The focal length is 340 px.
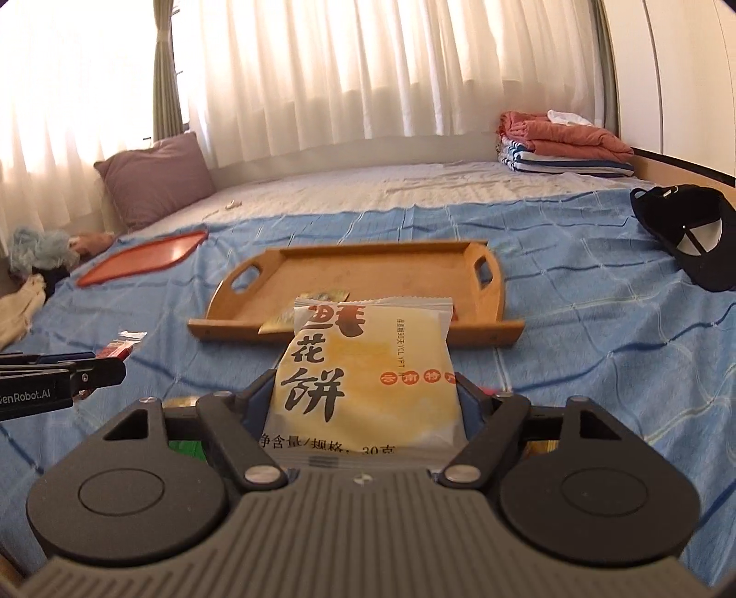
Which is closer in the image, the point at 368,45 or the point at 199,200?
the point at 368,45

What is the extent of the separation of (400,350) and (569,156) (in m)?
1.34

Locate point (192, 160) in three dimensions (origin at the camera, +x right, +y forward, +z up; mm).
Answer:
(-897, 1534, 697)

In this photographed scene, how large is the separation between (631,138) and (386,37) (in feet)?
3.97

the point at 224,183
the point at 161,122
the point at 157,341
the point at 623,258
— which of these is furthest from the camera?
the point at 224,183

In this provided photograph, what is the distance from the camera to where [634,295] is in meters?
0.34

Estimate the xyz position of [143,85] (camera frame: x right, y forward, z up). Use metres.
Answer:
(-1.165, 1.271, 1.094)

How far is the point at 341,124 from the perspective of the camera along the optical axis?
153.5 cm

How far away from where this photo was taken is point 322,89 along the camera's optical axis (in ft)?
4.82

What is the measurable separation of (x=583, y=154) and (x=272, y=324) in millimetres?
1318

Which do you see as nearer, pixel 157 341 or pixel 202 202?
pixel 157 341

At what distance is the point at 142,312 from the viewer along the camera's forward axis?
472 millimetres

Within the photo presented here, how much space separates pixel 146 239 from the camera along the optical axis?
0.96 meters

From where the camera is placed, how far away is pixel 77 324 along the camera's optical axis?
18.28 inches

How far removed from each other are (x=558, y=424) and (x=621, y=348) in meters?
0.26

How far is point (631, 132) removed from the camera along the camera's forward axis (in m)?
1.02

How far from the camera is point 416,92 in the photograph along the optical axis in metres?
1.40

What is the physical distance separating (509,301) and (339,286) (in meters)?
0.22

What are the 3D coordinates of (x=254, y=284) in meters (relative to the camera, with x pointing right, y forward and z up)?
(-0.161, 0.483, 0.014)

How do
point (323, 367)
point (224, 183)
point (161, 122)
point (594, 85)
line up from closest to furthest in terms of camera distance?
point (323, 367)
point (594, 85)
point (161, 122)
point (224, 183)

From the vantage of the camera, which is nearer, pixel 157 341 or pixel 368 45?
pixel 157 341

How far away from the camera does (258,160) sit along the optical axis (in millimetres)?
1671

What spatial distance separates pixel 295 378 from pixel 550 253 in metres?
0.48
